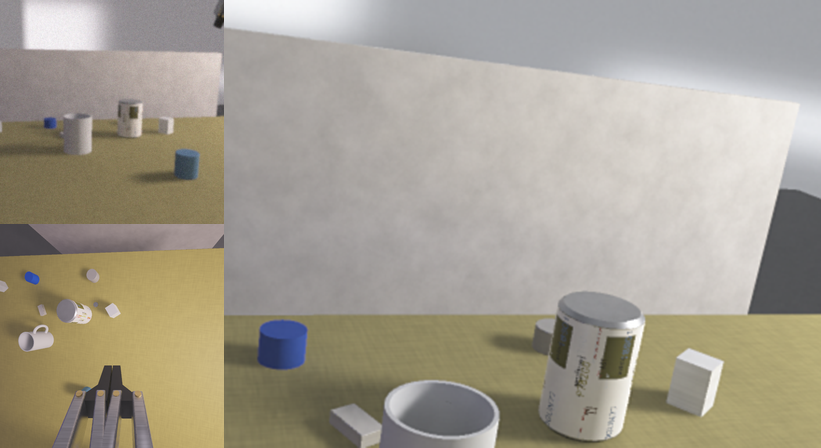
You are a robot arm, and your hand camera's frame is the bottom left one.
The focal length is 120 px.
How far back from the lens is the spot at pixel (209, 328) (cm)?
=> Maybe 36.2cm.
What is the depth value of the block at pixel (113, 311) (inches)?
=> The camera is 15.8in from the block at pixel (113, 311).
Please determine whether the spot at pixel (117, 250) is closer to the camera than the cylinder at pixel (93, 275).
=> no
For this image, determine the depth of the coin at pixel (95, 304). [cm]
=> Maybe 46.7cm.
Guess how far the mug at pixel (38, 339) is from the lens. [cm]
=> It's about 46.6cm away.
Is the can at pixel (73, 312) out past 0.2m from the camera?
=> yes
